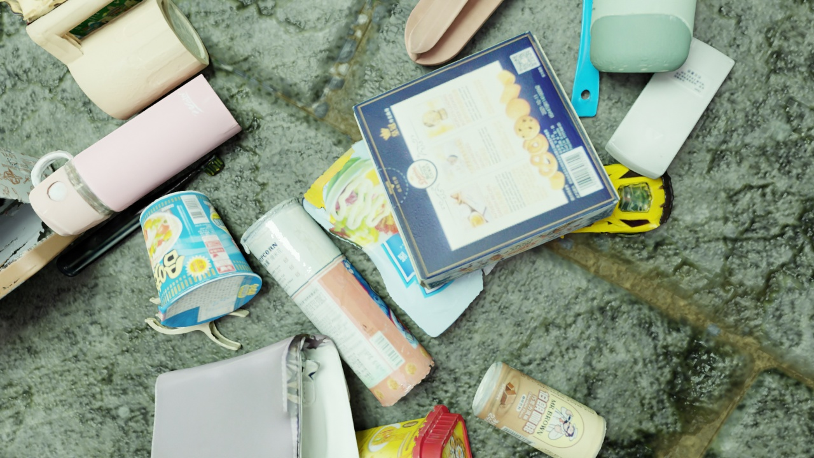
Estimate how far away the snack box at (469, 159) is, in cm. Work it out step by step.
Edge pixels: (387, 197), (579, 117)
Physical size parallel to the image plane ≈ 18.8 cm
Size in pixels = √((579 − 387)² + (197 − 117)²) = 208 px
Focal length ≈ 580 px
Depth = focal length × physical size ÷ size in pixels = 580 × 18.8 ÷ 208 = 52.4 cm
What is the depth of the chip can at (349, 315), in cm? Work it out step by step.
Edge pixels: (262, 216), (413, 388)
Physical size parallel to the image plane ≈ 22.5 cm
Size in pixels = √((413 − 262)² + (388 − 216)²) = 229 px
Depth = focal length × physical size ÷ size in pixels = 580 × 22.5 ÷ 229 = 57.0 cm
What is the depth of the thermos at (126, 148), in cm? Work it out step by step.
Edge pixels: (33, 210), (225, 105)
Physical size parallel to the image plane ≈ 21.3 cm
Size in pixels = √((225 − 33)² + (210 − 105)²) = 219 px
Depth = focal length × physical size ÷ size in pixels = 580 × 21.3 ÷ 219 = 56.4 cm
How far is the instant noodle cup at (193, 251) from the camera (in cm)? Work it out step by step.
Edge pixels: (185, 190), (211, 321)
Physical size parallel to the image plane ≈ 13.1 cm
Size in pixels = √((211 − 185)² + (321 − 190)²) = 134 px
Depth = focal length × physical size ÷ size in pixels = 580 × 13.1 ÷ 134 = 56.7 cm
